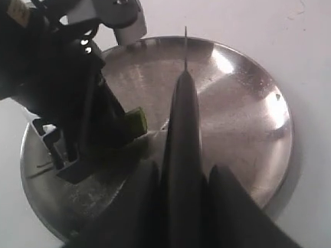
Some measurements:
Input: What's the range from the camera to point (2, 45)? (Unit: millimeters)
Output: 236 millimetres
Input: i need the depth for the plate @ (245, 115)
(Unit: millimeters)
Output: 387 millimetres
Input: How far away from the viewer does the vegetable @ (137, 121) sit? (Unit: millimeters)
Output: 361 millimetres
